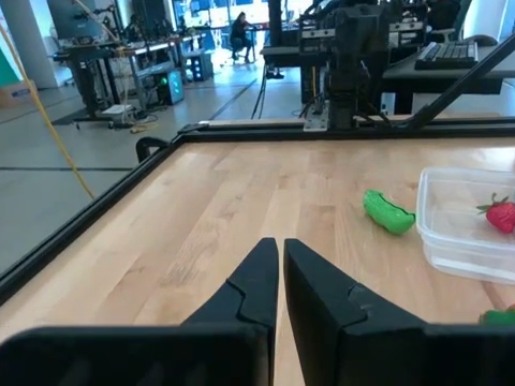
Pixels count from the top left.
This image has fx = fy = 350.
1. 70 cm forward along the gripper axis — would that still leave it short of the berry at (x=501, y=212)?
No
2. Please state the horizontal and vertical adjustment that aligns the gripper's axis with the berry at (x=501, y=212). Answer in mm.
Right: 276 mm and down: 97 mm
